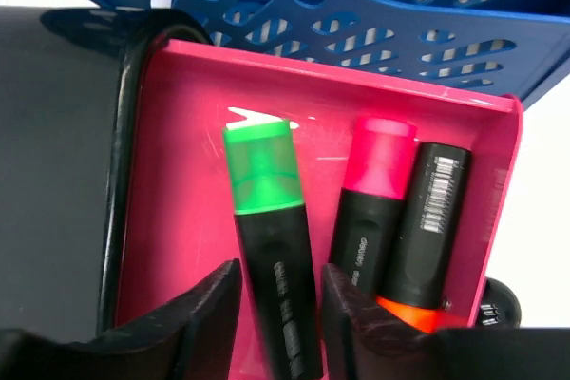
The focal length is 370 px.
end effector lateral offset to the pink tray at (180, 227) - left 49 millimeters
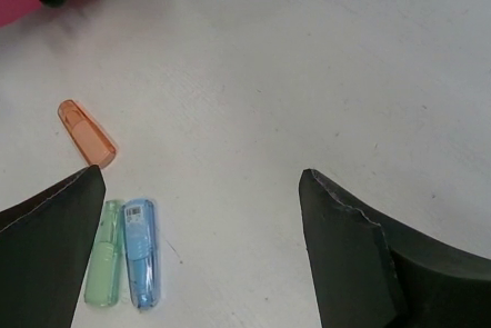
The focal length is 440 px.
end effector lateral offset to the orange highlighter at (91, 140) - left 111 millimeters
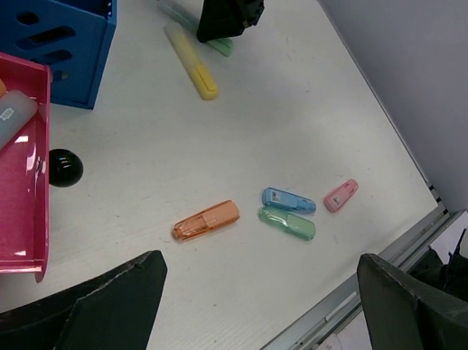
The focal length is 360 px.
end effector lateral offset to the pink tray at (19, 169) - left 193 millimeters
